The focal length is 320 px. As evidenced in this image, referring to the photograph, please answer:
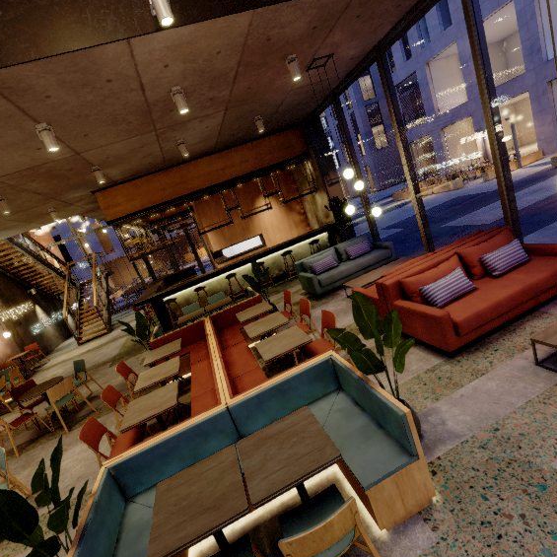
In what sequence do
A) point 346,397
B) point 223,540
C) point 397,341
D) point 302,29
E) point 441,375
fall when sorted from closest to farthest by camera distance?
point 223,540, point 397,341, point 346,397, point 441,375, point 302,29

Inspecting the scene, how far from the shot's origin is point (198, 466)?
241cm

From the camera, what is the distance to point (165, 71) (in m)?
4.32

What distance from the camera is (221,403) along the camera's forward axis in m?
3.11

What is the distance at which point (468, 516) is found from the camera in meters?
2.16

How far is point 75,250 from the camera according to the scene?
31.6 meters

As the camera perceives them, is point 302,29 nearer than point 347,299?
Yes

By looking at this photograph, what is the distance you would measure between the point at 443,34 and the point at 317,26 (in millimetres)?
24949

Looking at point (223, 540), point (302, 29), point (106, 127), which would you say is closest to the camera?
point (223, 540)

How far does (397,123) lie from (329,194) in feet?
13.4

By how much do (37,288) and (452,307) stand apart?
16808mm

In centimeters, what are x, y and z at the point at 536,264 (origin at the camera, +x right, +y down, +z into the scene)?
(350, -18, 431)

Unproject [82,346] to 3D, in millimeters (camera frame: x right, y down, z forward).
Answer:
(-7759, 2696, 12364)

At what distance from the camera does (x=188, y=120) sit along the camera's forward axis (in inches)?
253

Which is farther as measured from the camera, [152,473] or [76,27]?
[76,27]

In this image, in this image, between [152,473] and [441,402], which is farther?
[441,402]

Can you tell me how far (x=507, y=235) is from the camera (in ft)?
15.4

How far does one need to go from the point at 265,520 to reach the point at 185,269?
13112 mm

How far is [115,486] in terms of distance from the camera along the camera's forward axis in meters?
2.74

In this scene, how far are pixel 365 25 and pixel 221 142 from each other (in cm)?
485

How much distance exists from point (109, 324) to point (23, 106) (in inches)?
431

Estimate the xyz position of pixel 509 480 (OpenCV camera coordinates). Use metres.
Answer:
(1.67, 1.47, 2.28)

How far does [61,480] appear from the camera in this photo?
4232mm
